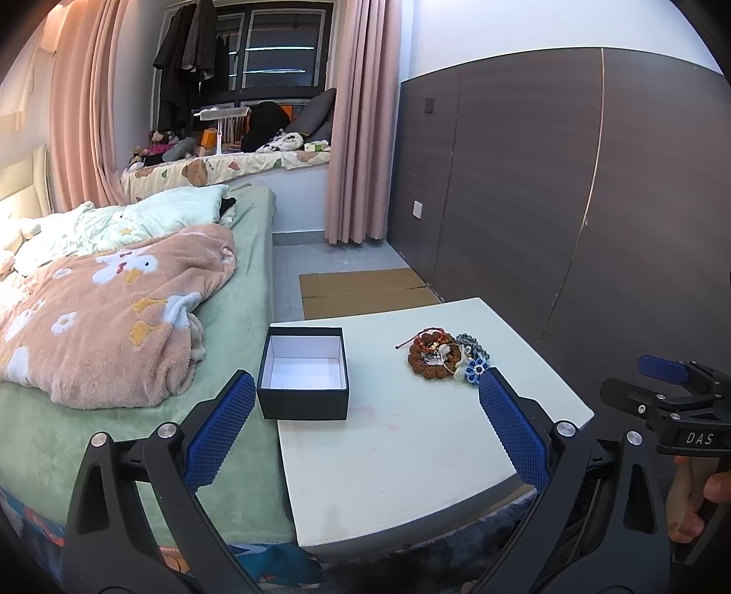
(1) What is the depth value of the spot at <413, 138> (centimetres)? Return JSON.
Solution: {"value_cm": 154}
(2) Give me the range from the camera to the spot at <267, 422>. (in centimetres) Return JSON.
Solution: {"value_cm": 32}
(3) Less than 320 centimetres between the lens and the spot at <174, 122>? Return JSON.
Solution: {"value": true}
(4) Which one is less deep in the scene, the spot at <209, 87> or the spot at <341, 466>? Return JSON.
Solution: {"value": "spot at <341, 466>"}
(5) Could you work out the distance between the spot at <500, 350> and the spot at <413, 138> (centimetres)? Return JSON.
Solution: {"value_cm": 151}
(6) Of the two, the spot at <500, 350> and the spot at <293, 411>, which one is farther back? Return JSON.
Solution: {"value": "spot at <500, 350>"}
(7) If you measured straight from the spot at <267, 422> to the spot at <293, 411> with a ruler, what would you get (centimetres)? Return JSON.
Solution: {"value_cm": 5}
